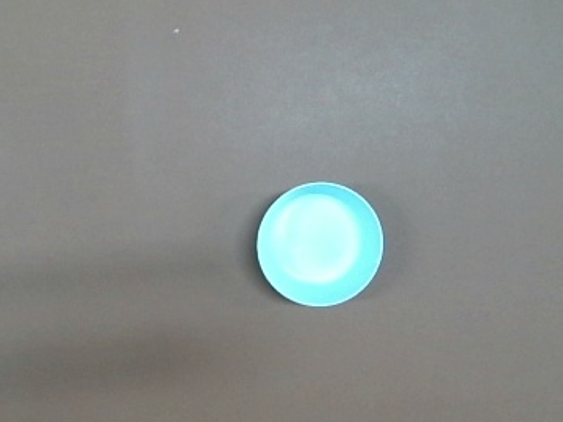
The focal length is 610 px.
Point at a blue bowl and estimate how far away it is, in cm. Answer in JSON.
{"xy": [319, 243], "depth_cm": 61.5}
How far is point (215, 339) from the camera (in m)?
0.635
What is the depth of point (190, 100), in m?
0.598
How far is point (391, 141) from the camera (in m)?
0.597
